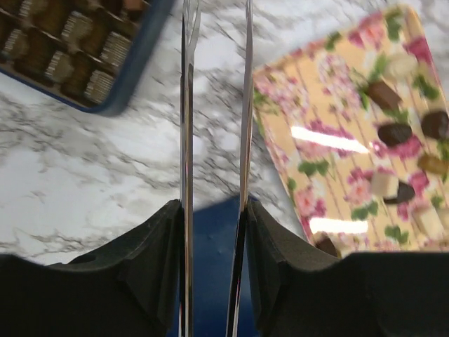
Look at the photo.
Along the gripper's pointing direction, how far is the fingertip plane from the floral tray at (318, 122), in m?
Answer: 0.166 meters
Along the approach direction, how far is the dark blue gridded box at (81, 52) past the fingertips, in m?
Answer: 0.166 meters
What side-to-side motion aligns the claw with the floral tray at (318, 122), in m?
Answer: 0.114 meters right
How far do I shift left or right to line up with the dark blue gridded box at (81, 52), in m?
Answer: 0.128 meters left
